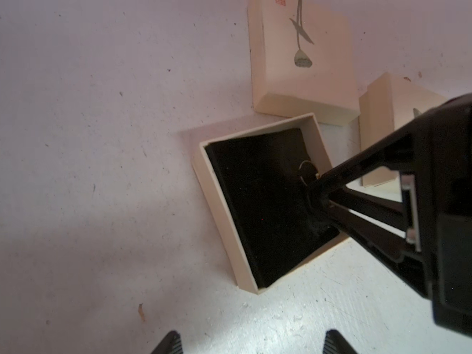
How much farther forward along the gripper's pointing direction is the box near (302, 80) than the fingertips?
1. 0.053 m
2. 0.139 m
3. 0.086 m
2.
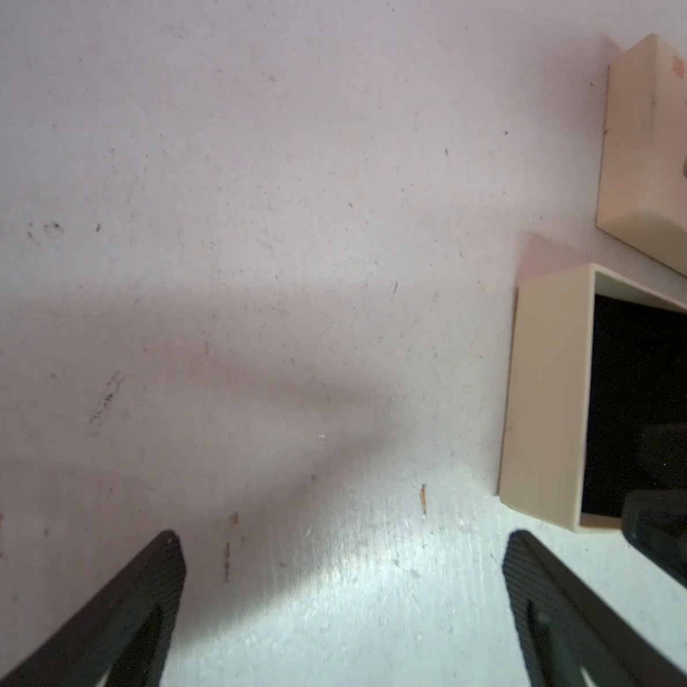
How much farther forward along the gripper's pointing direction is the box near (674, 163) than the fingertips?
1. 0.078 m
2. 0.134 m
2.
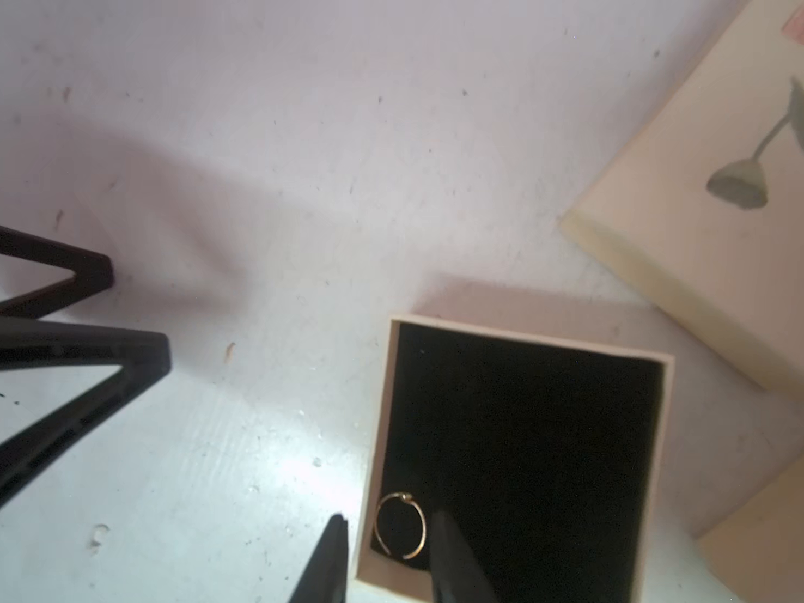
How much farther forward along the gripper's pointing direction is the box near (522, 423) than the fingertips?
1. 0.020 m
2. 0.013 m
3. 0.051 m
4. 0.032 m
4.
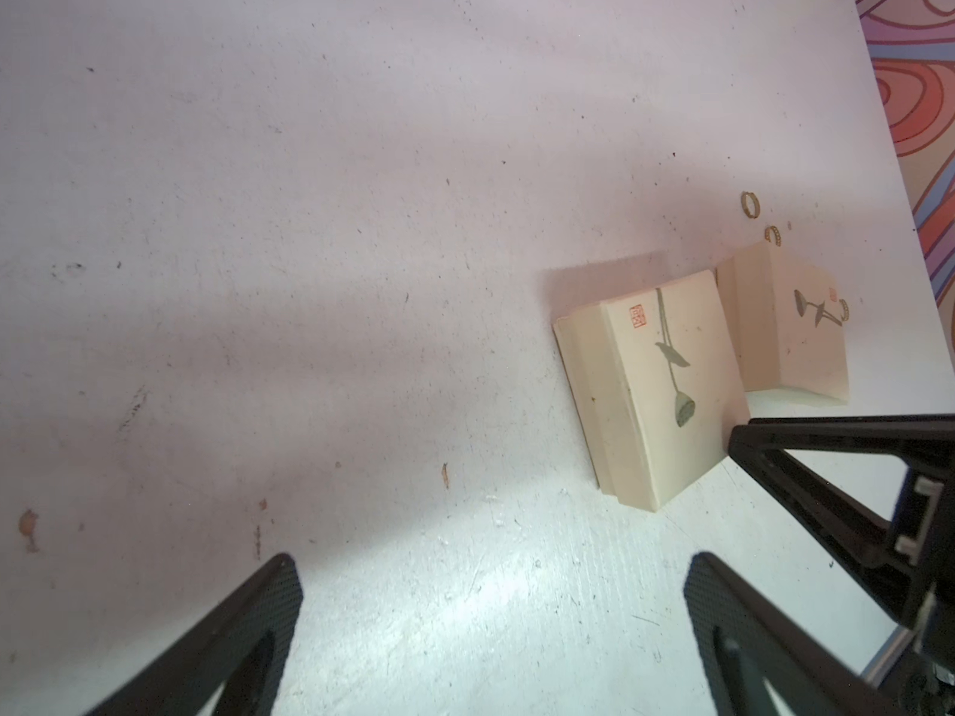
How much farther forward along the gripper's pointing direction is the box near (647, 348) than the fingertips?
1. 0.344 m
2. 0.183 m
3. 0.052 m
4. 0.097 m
4.
